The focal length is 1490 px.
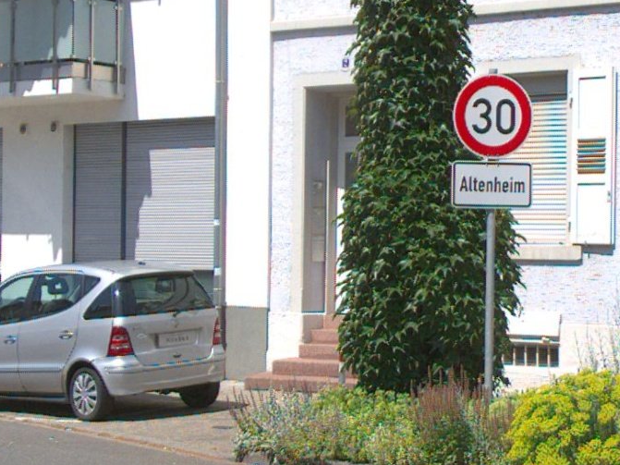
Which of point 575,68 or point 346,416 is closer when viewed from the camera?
point 346,416

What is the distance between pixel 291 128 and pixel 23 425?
5.26 m

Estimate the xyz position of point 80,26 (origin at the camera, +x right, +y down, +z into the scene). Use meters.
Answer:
(-3.01, -2.60, 20.07)

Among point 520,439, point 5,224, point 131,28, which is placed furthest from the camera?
point 5,224

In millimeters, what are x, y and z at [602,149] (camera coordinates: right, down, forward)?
(3258, -879, 16385)

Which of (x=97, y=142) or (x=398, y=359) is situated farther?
(x=97, y=142)

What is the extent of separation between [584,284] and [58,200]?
27.4 feet

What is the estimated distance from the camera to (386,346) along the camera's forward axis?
12.0m

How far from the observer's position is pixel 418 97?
1184 cm

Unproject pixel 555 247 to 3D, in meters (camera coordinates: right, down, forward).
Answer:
(2.77, 0.16, 16.70)

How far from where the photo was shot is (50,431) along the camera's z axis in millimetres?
15235

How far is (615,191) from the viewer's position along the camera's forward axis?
16.3m

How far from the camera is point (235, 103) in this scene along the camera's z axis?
1948cm

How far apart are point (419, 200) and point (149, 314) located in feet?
15.7

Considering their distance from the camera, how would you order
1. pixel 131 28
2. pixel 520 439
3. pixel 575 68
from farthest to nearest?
pixel 131 28 → pixel 575 68 → pixel 520 439

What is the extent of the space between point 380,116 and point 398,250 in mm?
1103

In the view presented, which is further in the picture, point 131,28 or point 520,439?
point 131,28

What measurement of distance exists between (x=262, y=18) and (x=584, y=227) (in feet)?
17.3

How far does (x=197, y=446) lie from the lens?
1358 centimetres

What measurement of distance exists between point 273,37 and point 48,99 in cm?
341

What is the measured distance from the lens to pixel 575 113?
54.4ft

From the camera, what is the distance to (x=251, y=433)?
41.1ft

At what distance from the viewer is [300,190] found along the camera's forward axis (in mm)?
18900
